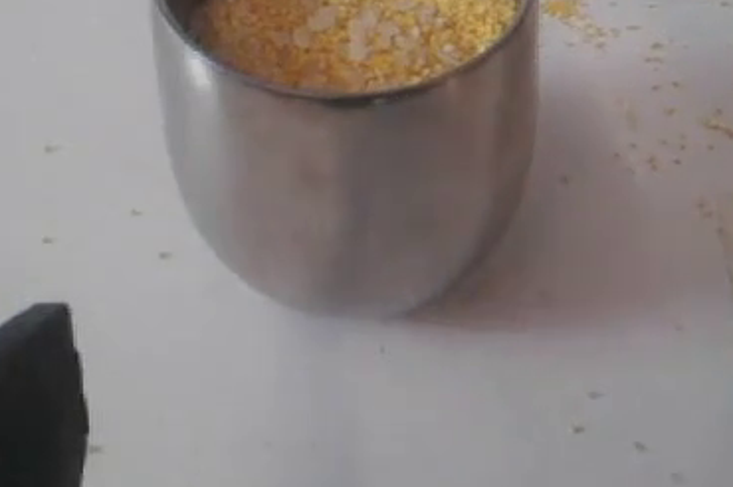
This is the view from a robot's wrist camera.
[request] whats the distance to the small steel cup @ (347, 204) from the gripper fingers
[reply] About 45 millimeters.
